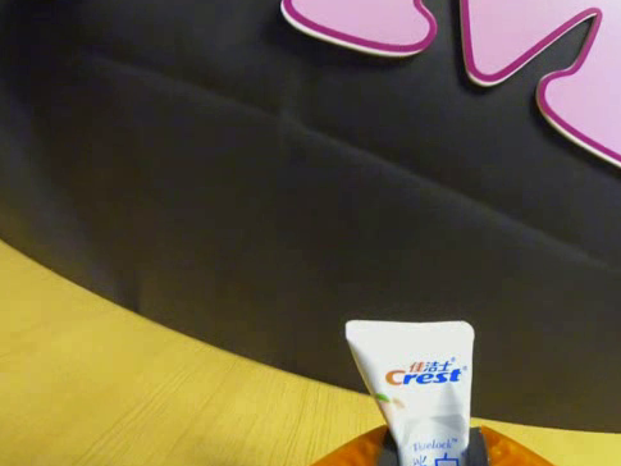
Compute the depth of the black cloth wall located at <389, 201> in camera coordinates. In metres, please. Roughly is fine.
0.31
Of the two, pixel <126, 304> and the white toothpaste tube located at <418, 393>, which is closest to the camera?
white toothpaste tube located at <418, 393>
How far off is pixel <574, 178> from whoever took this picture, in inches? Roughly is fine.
11
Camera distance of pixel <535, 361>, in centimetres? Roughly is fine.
33
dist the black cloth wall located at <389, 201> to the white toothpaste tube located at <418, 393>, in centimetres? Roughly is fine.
22
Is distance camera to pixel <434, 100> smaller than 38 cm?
yes
